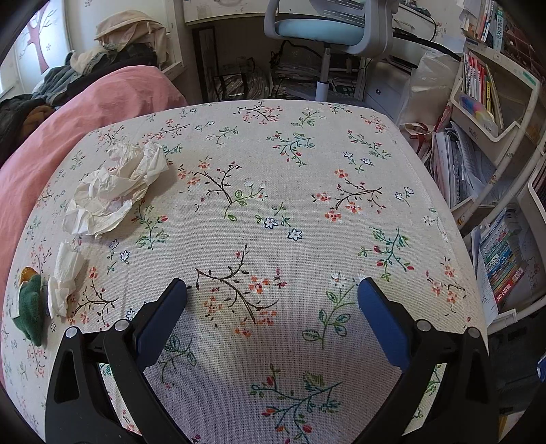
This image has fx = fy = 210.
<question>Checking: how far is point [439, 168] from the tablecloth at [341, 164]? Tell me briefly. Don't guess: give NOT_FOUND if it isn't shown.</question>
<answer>About 65.9 cm.</answer>
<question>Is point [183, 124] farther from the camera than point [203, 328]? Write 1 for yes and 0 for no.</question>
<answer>1</answer>
